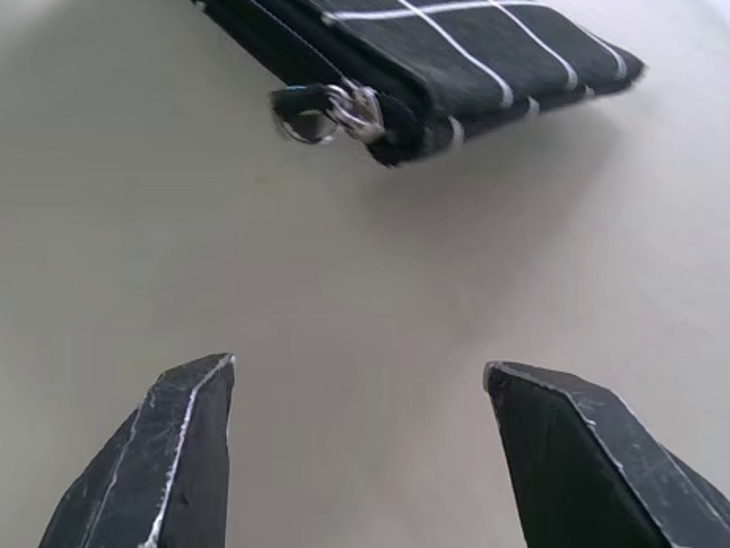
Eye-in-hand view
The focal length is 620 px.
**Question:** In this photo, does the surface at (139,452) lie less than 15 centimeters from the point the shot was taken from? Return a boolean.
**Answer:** true

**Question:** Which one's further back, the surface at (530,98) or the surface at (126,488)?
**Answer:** the surface at (530,98)

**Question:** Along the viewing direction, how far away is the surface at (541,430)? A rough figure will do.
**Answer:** 8 centimeters

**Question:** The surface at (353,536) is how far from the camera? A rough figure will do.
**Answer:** 13 centimeters

